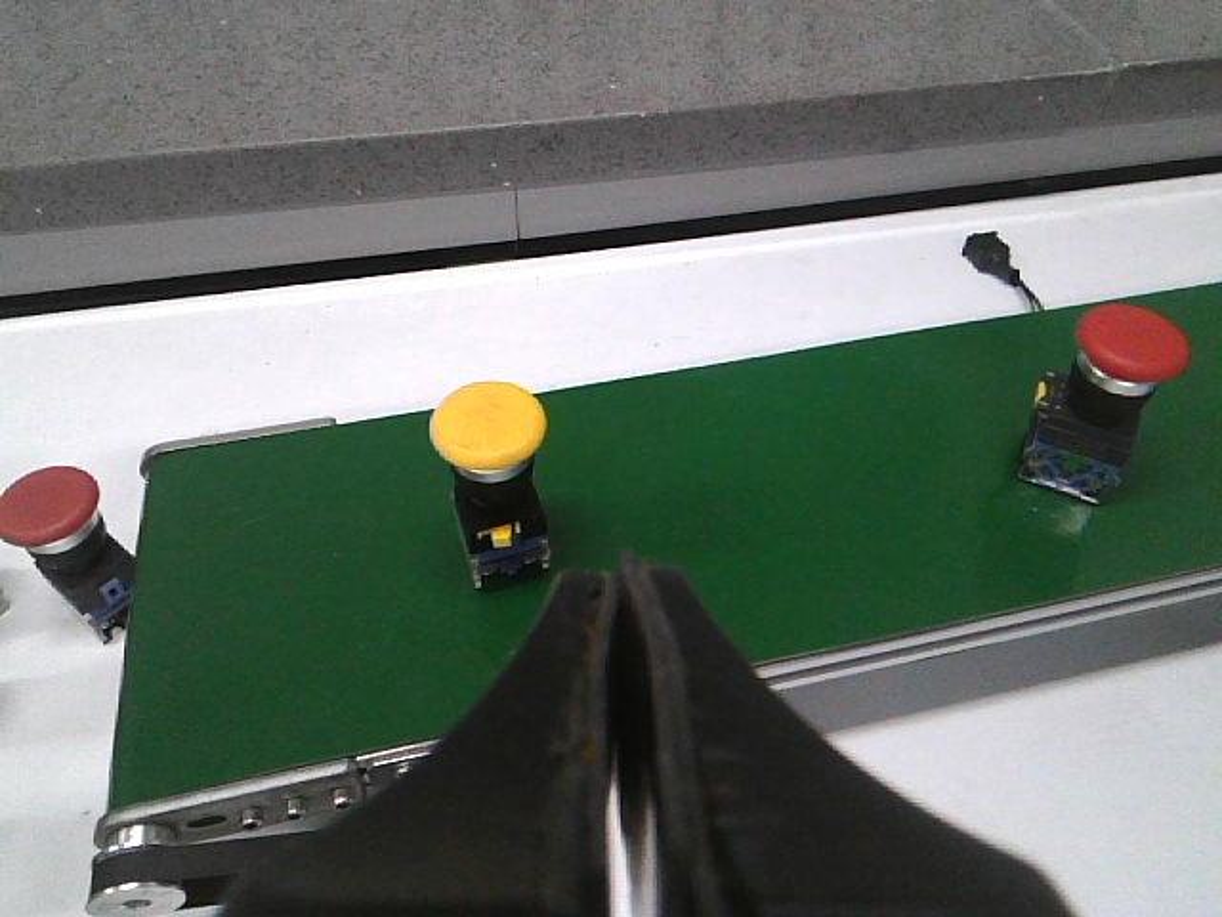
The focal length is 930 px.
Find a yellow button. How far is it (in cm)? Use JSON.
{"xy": [489, 425], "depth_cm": 29.9}
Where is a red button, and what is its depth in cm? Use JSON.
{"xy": [1131, 342], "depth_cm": 34.4}
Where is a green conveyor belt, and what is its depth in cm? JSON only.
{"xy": [837, 501], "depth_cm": 37.6}
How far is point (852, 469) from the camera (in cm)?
38.8
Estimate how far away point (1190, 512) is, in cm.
37.0
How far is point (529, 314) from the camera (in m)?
0.557
